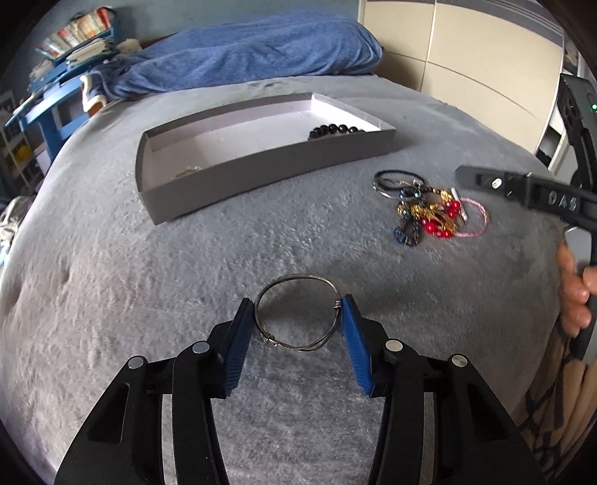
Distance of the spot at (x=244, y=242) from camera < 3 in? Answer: no
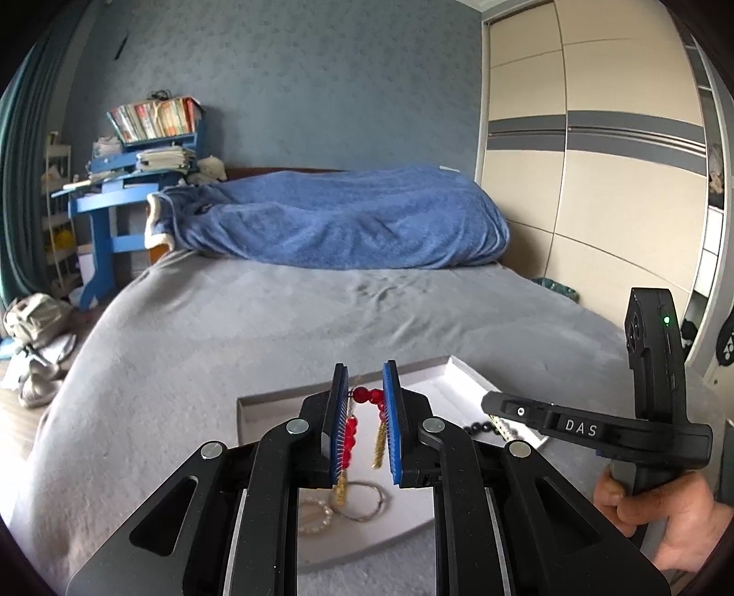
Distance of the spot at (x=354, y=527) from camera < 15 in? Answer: yes
